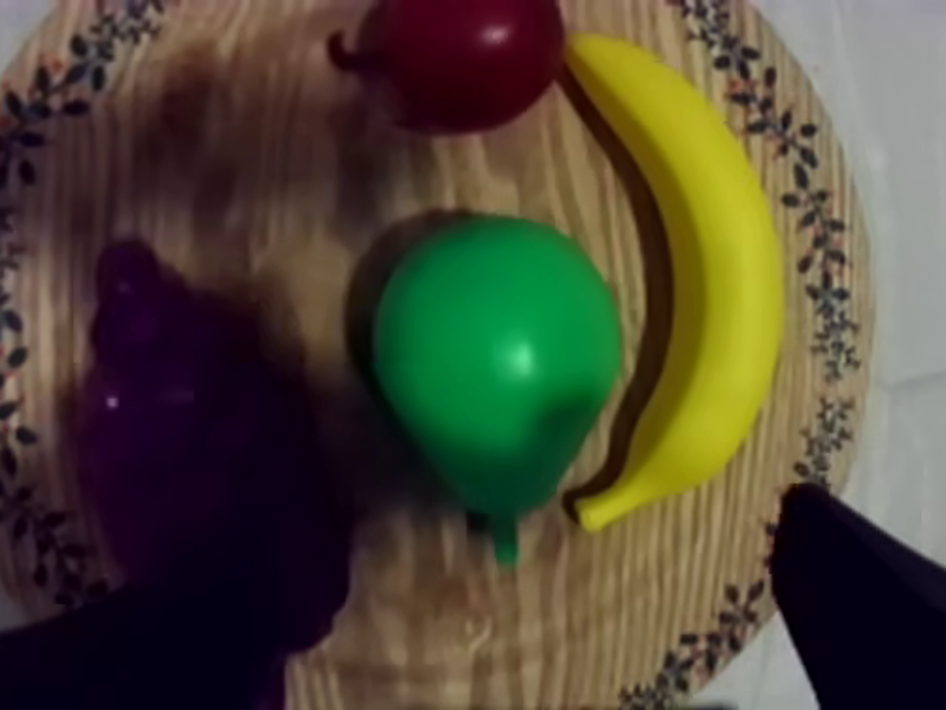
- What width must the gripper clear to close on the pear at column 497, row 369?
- A gripper closing on the pear at column 497, row 369 needs an opening of about 6.3 centimetres.
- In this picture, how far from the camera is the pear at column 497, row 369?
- The pear at column 497, row 369 appears at a camera distance of 17.1 centimetres.
